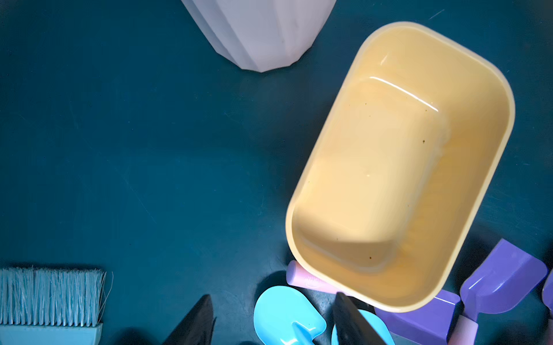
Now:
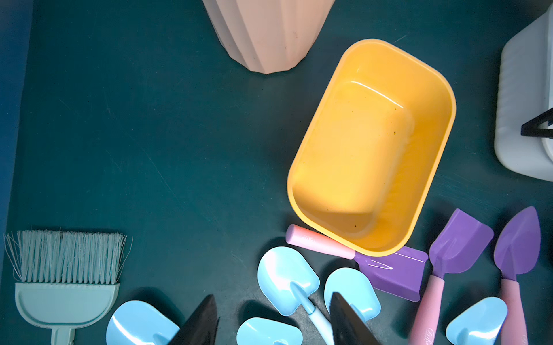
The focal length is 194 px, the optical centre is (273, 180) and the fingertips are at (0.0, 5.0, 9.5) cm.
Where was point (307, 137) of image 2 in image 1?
[315, 154]
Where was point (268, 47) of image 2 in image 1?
[261, 43]
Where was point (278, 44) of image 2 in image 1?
[273, 38]
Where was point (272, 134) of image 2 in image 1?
[270, 148]
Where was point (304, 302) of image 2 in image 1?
[308, 344]
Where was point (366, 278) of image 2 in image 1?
[382, 321]
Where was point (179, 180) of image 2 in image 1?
[162, 206]
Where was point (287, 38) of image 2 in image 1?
[285, 31]
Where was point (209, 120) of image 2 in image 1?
[194, 134]
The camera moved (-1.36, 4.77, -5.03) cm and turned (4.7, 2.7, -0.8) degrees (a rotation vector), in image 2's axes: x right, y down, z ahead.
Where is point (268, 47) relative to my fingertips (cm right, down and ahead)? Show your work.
Match in image 1: (261, 43)
Lens distortion: small, but non-square pixels can throw off triangulation
Depth ≈ 23.9 cm
Right of the camera ≈ -0.6 cm
Down from the camera ≈ -15.5 cm
From the fingertips = (right, down, depth) - fingertips = (-0.6, -15.5, 23.9) - (0.0, 5.0, 9.5) = (-0.6, -20.5, 14.4) cm
Between the fingers? no
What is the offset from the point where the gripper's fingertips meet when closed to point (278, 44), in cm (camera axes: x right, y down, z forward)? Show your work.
Match in image 1: (273, 38)
Lens distortion: small, but non-square pixels can throw off triangulation
Depth ≈ 23.2 cm
Right of the camera ≈ 0.5 cm
Down from the camera ≈ -15.4 cm
From the fingertips = (right, down, depth) - fingertips = (0.5, -15.4, 23.2) - (0.0, 5.0, 9.5) = (0.5, -20.4, 13.7) cm
Between the fingers? no
